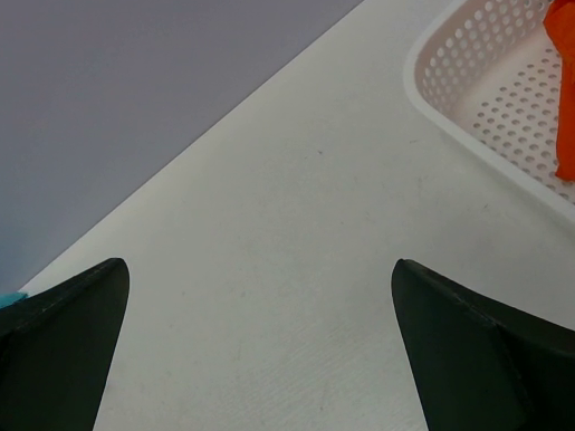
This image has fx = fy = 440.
**In this picture, how far from the camera is the spot at 537,213, in centimetres? Leave out the unit.**
35.7

**In this picture, how far from the camera is the spot at 104,190, in centimetres? Leave out the unit.**
62.2

**In this picture, how far from the camera is the spot at 449,147, in centimetres? Leave out the unit.**
42.3

